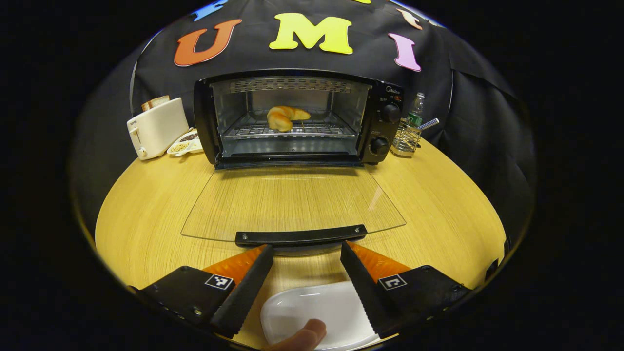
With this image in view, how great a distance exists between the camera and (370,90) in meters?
0.182

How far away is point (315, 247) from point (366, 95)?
242 millimetres

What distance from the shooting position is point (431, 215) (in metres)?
0.197

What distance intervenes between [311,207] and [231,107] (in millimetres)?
254

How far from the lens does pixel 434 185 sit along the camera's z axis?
26.0cm

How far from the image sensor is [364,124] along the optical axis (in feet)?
0.723

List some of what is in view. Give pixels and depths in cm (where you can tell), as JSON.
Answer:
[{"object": "white plate", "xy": [317, 312]}, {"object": "white toaster", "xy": [156, 127]}, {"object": "wire holder", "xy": [406, 137]}, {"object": "plastic bottle", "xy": [416, 111], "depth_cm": 36.8}, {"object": "black electric oven", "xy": [297, 116]}]

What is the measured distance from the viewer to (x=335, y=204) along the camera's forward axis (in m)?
0.215

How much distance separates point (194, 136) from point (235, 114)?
0.659 ft

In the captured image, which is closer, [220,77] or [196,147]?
[220,77]

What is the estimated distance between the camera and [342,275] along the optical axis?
0.135 metres

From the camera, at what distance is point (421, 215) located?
0.198 m

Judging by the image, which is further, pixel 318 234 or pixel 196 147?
pixel 196 147

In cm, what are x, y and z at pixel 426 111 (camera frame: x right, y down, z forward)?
(60.2, -39.8, 56.2)

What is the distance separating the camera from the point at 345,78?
0.553 feet

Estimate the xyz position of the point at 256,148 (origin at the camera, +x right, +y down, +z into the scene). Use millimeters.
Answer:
(-92, -59, 252)

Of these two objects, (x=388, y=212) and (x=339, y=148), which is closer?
(x=388, y=212)

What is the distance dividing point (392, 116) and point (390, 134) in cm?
4.2
